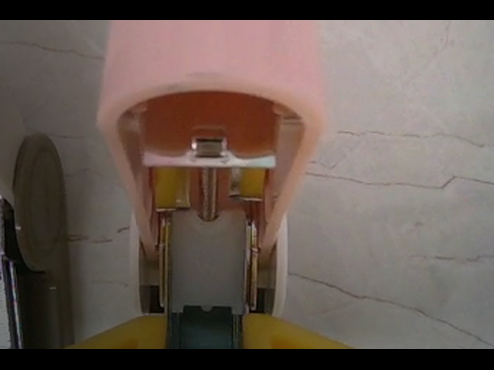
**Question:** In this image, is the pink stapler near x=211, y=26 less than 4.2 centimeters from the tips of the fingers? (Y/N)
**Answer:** N

